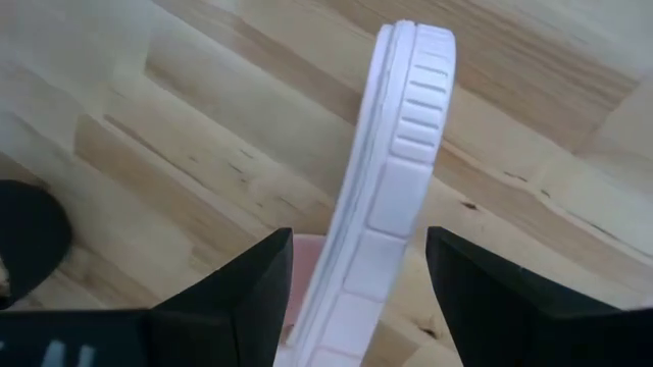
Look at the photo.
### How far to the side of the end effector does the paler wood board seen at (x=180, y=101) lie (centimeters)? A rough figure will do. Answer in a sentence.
The left/right gap between the gripper fingers and the paler wood board measures 11cm to the left.

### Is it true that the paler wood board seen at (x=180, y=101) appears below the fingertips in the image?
No.

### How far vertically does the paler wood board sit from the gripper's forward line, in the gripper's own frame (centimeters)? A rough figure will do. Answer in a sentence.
In the wrist view, the vertical jog that puts the tool tip in line with the paler wood board is 3cm up.

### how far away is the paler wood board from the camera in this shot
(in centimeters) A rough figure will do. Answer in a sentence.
The paler wood board appears at a camera distance of 21cm.

